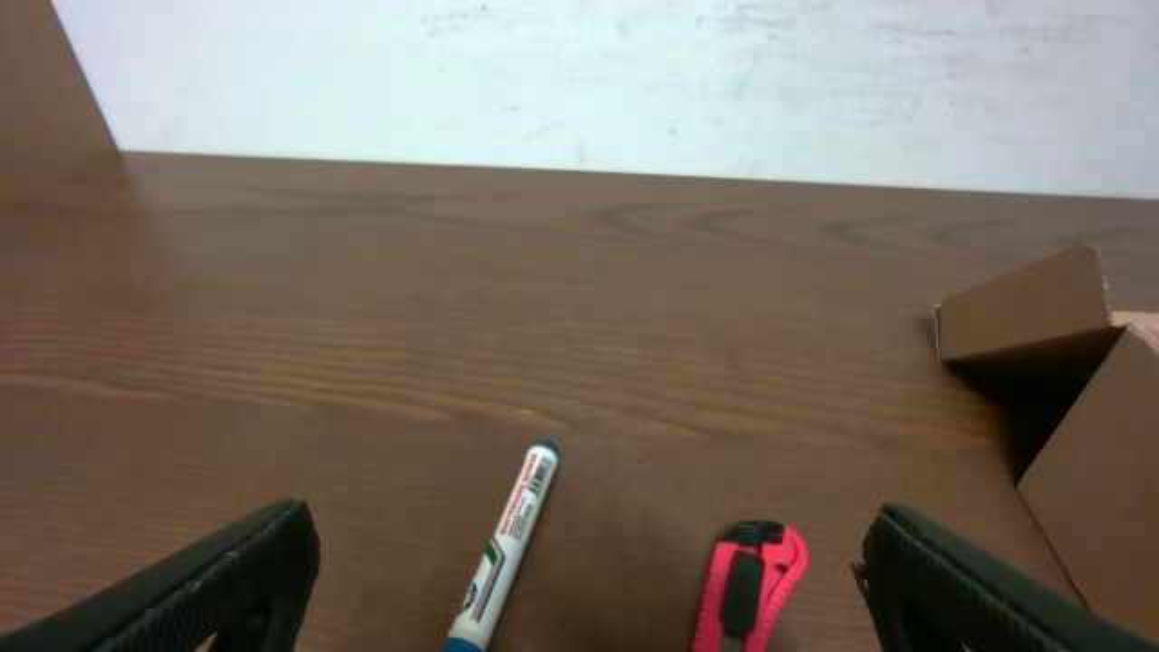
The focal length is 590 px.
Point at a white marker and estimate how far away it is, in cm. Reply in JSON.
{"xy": [473, 627], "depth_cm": 21.5}
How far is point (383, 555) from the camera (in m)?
0.254
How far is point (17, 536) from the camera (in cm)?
25.8
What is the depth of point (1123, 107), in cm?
50.4
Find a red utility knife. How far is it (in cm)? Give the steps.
Position in the image: (757, 553)
Edge pixels: (708, 580), (786, 598)
Span in pixels = sqrt((786 - 708)^2 + (598 - 580)^2) = 80 px
True span: about 3.1 cm
Distance from the camera = focal length * true span / span in pixels = 590 * 3.1 / 80 = 22.9 cm
